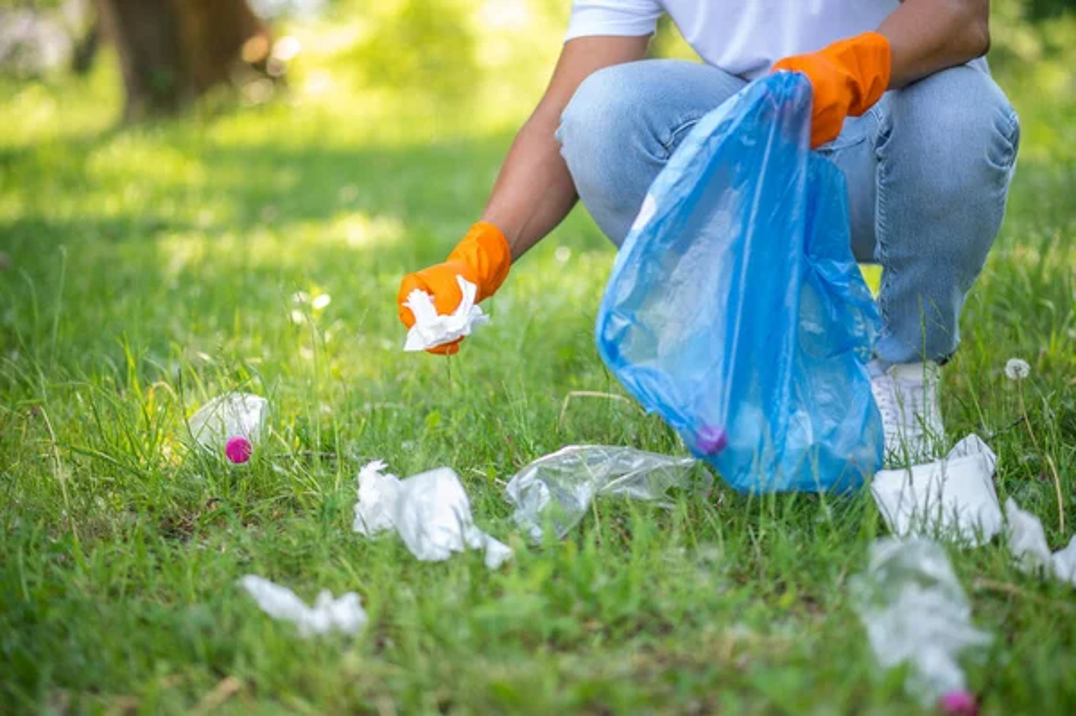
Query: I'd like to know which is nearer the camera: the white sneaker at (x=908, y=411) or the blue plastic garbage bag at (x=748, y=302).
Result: The blue plastic garbage bag
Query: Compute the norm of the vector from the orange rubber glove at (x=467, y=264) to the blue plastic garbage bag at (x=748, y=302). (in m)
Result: ~0.43 meters
